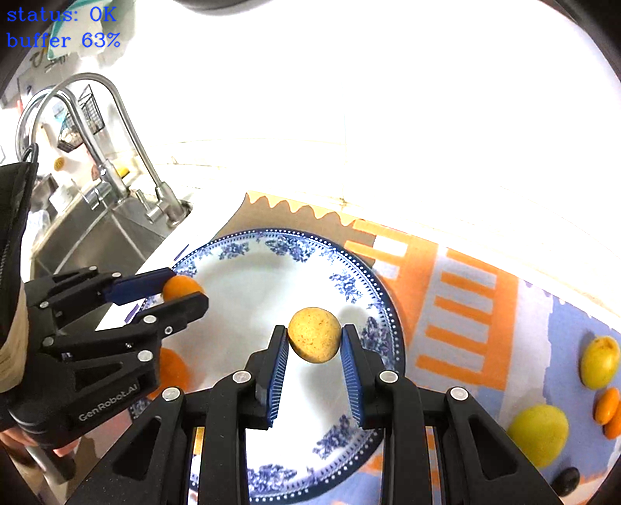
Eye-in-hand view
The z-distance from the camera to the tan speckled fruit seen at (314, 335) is 4 in.
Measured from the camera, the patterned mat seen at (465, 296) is 6 in away.
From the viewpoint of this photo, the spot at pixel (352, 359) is 3 in away.
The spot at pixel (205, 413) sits 2 in from the camera.
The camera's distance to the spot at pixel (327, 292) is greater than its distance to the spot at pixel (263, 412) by 4 in.
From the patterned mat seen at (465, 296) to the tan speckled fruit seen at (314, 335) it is 5 in.
